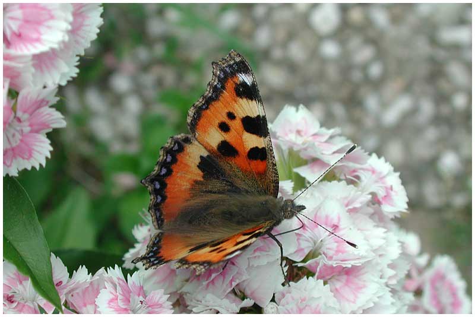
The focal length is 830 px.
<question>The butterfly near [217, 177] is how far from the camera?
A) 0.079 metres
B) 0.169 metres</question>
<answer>B)</answer>
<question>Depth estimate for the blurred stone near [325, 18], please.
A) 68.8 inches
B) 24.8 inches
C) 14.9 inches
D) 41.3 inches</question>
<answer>C)</answer>
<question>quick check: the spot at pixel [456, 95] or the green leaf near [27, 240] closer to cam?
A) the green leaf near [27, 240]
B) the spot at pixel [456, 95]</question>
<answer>A)</answer>
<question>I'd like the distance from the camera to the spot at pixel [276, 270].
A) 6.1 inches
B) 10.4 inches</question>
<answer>A)</answer>
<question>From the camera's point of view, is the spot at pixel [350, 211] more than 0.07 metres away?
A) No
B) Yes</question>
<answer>B)</answer>
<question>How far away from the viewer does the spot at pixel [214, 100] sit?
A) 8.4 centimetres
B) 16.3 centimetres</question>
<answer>B)</answer>
